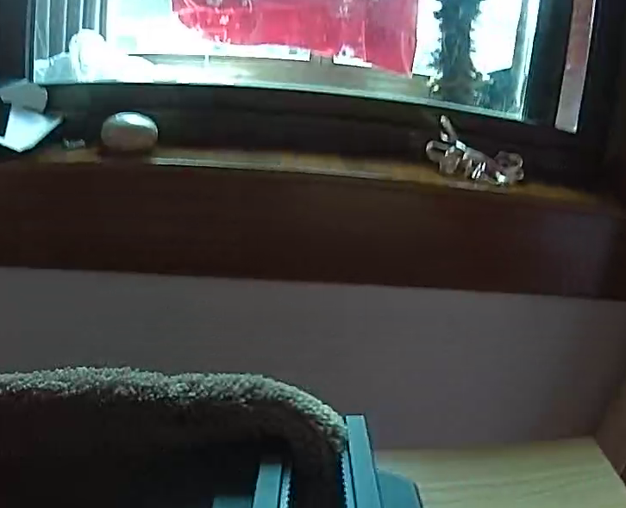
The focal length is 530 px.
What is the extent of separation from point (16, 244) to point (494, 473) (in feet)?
1.57

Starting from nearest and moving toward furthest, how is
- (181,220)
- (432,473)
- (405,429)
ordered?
(432,473) < (181,220) < (405,429)

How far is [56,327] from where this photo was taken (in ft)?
1.63

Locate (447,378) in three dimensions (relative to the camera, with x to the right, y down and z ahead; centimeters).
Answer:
(14.6, 13.4, 55.4)

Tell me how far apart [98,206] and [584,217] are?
481 millimetres

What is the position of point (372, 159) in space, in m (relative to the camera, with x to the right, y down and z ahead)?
(0.059, -0.096, 0.528)

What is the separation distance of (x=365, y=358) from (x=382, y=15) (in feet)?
1.38

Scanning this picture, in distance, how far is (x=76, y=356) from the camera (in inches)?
19.95

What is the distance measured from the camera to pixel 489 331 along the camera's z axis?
1.767ft

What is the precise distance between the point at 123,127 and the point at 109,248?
11.8 centimetres

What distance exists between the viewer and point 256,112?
0.55 meters

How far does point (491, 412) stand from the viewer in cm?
57.7

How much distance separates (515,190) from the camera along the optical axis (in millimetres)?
497

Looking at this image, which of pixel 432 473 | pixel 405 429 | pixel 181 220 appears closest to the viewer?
pixel 432 473

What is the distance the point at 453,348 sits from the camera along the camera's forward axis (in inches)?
21.31

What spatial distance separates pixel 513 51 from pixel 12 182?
0.60 meters

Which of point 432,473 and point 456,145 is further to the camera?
point 456,145

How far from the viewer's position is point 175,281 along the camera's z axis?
495 millimetres

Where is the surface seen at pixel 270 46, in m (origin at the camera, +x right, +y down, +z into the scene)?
(-0.052, -0.258, 0.619)

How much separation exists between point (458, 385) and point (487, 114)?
30.5 cm

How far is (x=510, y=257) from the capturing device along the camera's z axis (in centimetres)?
51.1

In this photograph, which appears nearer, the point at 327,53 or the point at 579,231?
the point at 579,231
